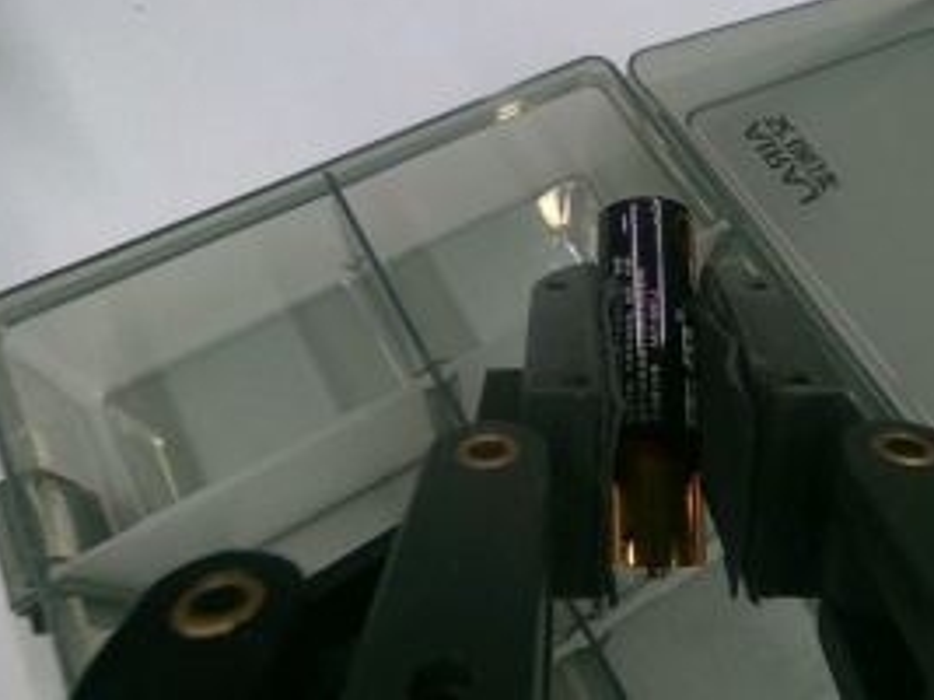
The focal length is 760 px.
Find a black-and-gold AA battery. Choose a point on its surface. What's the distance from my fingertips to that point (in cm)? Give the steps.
Where the fingertips would meet: at (643, 324), depth ≈ 11.2 cm
Black-and-gold AA battery: at (648, 264), depth ≈ 10.5 cm
Ahead = object depth - fingertip depth = 10.5 - 11.2 = -0.7 cm
Right of the fingertips ≈ 0.0 cm
Down from the fingertips ≈ -0.9 cm
Straight-line distance = √(ahead² + right² + down²) = √((-0.7)² + 0.0² + (-0.9)²) = 1.1 cm
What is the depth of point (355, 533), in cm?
15.6
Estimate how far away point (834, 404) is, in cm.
7.4
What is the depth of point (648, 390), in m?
0.097
